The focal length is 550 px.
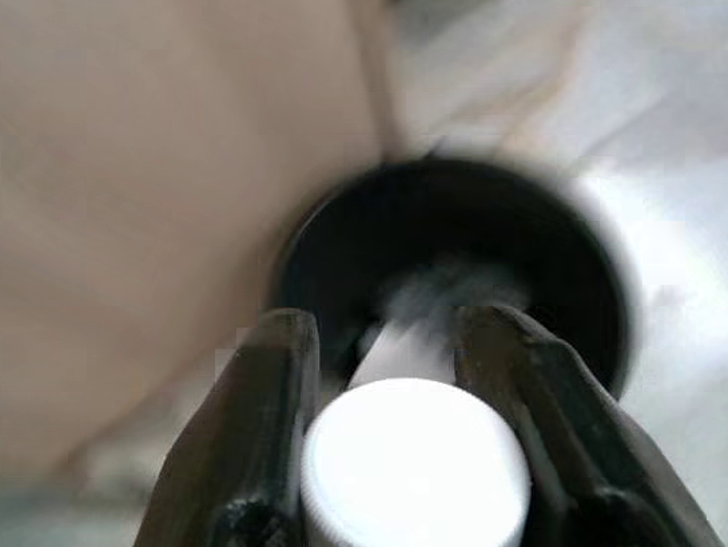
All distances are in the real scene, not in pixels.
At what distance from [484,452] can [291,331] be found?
1.26 inches

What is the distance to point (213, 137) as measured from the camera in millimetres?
418

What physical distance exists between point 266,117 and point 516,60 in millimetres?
526

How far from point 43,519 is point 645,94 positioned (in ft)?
3.665

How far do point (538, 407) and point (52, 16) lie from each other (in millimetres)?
320

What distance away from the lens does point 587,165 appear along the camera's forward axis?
0.760 meters

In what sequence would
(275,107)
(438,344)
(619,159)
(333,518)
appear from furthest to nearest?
(619,159)
(438,344)
(275,107)
(333,518)

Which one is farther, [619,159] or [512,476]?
[619,159]

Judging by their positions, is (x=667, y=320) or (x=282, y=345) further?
(x=667, y=320)

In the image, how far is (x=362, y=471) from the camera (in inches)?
2.51

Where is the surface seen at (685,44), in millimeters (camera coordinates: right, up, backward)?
(469, 333, -805)

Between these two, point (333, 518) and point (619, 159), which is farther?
point (619, 159)

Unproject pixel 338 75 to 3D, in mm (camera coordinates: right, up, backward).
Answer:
(-22, 166, -455)

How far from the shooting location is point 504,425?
0.225 feet

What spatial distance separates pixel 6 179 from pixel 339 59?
260mm

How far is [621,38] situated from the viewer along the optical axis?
32.03 inches

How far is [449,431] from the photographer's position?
68mm

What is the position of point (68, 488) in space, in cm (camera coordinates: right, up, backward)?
(-46.8, -34.1, -83.4)

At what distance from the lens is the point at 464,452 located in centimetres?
6.5

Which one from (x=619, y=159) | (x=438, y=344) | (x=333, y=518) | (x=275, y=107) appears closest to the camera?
(x=333, y=518)

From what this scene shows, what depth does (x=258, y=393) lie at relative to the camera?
0.066 m

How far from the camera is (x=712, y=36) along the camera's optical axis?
0.805m

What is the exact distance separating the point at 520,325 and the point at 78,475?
37.18 inches
